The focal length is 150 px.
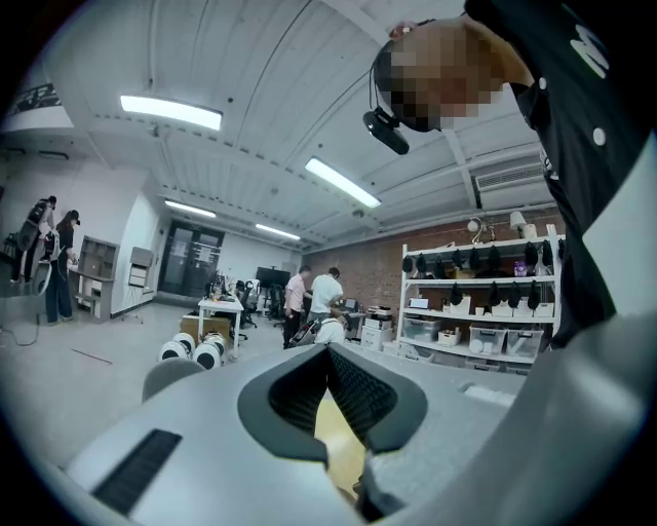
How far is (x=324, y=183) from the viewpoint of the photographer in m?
2.469

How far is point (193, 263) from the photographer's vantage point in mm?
4117

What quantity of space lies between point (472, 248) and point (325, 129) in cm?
226.7

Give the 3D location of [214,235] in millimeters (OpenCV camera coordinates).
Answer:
(-3801, -976, 4470)

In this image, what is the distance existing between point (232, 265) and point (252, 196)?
2.657 m

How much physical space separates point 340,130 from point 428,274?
232.4 cm

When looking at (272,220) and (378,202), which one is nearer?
(378,202)

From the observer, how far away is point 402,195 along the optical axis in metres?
2.454

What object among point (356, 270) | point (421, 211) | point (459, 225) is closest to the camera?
point (459, 225)

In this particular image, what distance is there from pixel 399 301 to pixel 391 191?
2.058 metres

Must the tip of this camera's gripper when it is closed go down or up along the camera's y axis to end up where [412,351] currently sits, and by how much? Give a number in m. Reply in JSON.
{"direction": "down", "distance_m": 1.294}

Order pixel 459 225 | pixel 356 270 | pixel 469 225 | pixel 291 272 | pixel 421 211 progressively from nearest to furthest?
1. pixel 469 225
2. pixel 459 225
3. pixel 421 211
4. pixel 356 270
5. pixel 291 272

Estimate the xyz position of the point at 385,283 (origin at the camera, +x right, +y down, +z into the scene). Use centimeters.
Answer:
(124.8, 39.4, 324.5)

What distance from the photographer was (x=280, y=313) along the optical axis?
4.117 metres

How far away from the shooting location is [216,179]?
245.4 centimetres

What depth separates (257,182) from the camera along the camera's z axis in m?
2.590

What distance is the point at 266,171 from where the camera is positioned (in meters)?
2.041

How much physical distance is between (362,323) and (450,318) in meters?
1.846

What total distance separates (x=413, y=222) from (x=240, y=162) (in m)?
3.256

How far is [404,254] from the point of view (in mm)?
2322

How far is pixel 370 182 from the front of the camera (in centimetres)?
229.5

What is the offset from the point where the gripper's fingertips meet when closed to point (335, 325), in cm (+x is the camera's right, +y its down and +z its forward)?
(8.7, 74.7, 187.3)

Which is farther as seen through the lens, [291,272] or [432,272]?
[291,272]

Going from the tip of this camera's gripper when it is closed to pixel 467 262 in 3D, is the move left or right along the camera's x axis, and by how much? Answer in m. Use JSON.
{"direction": "right", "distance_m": 1.788}

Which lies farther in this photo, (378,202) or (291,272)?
(291,272)

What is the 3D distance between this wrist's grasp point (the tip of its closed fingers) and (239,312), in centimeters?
233.0

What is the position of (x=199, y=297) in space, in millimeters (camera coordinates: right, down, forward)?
(-4201, 1065, 4191)
